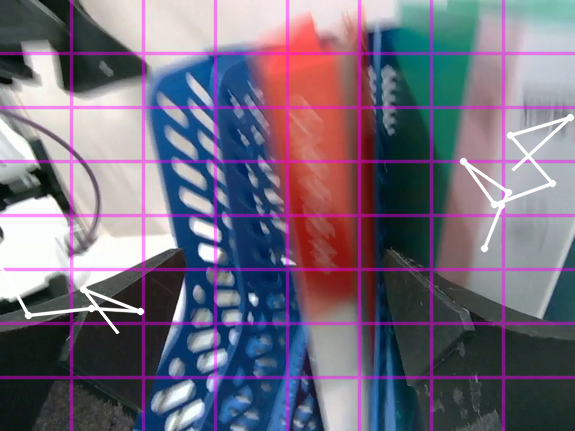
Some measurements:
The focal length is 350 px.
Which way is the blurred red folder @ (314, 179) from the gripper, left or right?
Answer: Right
